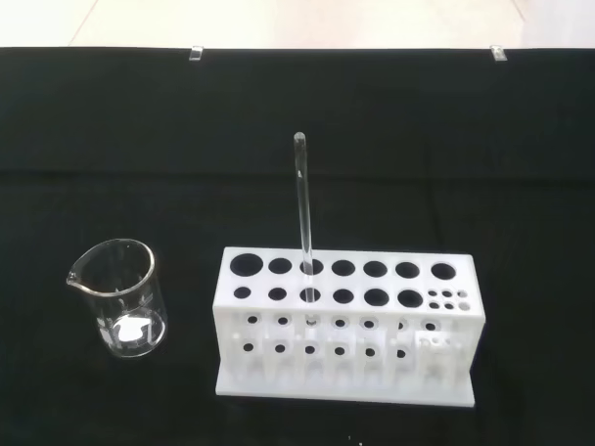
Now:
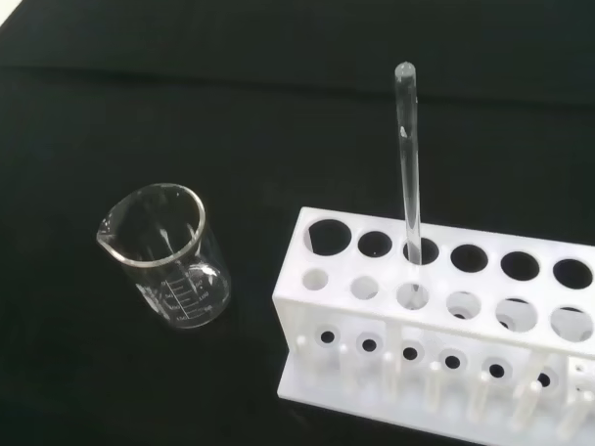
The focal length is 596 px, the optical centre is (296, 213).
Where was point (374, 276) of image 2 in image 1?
[282, 286]
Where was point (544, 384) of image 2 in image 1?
[402, 356]
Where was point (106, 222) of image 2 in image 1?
[72, 272]
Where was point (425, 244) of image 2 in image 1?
[314, 262]
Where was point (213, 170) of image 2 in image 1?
[139, 240]
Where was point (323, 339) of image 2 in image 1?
[245, 349]
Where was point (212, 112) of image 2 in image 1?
[132, 198]
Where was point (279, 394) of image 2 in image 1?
[217, 392]
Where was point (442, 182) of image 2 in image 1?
[318, 234]
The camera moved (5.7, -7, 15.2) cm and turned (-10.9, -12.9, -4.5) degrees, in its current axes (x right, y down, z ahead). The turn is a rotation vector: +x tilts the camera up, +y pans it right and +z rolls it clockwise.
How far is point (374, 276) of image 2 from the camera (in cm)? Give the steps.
Match in image 1: (282, 286)
Lens distortion: small
Corrected for the turn = (282, 286) rotated by (10.9, 12.9, 4.5) degrees = (417, 176)
Shift in y = 176 - 276 = -100 px
Pixels from centre = 176 - 213 = -37 px
Depth = (focal length × move down - pixels from centre × move ahead) / shift = (596 × (-7) - (-37) × 15.2) / (-100) = (-4172 - (-562.4)) / (-100) = -3609.6 / (-100) = 36.1 cm
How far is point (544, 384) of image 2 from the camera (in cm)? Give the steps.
Match in image 1: (402, 356)
Lens distortion: small
Corrected for the turn = (402, 356) rotated by (10.9, 12.9, 4.5) degrees = (536, 259)
Shift in y = 259 - 384 = -125 px
Pixels from centre = 259 - 213 = 46 px
Depth = (focal length × move down - pixels from centre × move ahead) / shift = (596 × (-7) - 46 × 15.2) / (-125) = (-4172 - 699.2) / (-125) = -4871.2 / (-125) = 39.0 cm
